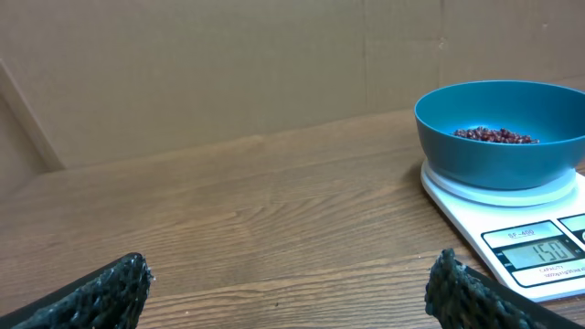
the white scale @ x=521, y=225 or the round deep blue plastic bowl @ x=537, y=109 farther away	round deep blue plastic bowl
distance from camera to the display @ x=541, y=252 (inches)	10
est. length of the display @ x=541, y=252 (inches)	2
